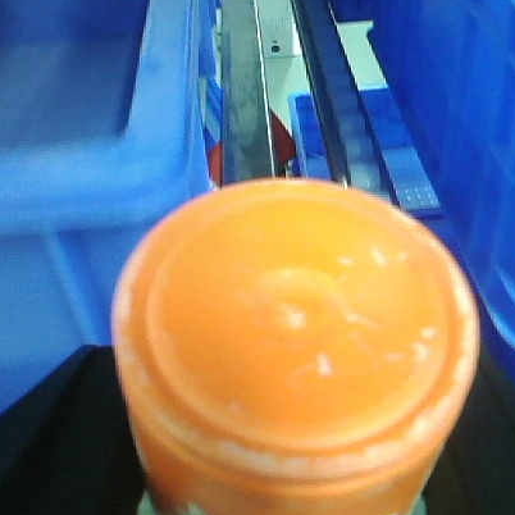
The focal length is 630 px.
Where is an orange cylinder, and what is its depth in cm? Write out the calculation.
Position in the image: (296, 320)
Edges: (115, 358), (478, 358)
Span in pixels = 478 − 115 = 363 px
True span ≈ 4.4 cm
Distance = focal length × true span ÷ span in pixels = 630 × 4.4 ÷ 363 = 7.6 cm
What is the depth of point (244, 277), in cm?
8.1
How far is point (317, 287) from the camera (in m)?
0.08
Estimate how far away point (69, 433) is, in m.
0.10
